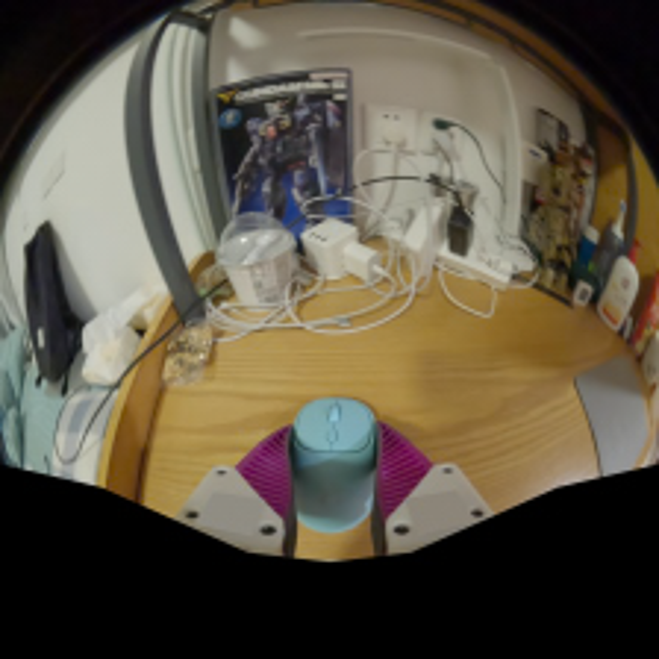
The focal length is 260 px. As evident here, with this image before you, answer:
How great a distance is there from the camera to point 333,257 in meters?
0.35

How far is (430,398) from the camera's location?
0.753 feet

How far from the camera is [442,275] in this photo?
0.37m

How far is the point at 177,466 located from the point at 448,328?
0.34m

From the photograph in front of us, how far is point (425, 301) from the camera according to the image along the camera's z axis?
0.33m

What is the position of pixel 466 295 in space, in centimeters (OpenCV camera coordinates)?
(19.9, -4.8, 33.7)

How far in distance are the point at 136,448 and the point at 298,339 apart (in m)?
0.23

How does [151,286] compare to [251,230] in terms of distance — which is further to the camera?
[151,286]

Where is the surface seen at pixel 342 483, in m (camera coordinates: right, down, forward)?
(0.007, 0.084, 0.121)

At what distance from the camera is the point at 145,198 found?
198 mm

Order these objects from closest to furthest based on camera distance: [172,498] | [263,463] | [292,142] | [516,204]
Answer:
[263,463] < [172,498] < [292,142] < [516,204]

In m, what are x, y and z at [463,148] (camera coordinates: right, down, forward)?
(0.255, -0.344, 0.347)

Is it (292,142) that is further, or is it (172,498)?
(292,142)

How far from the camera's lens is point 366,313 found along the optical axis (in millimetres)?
319

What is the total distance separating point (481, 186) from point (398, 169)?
185 mm

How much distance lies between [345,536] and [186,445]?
168 millimetres

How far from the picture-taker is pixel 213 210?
38.3 centimetres

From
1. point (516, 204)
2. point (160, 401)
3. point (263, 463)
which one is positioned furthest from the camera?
point (516, 204)

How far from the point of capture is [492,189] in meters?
0.40

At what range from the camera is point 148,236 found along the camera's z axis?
231 millimetres

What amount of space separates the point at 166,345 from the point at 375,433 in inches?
10.70

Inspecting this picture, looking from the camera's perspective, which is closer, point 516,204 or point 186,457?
point 186,457

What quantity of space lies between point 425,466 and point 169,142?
0.56 metres
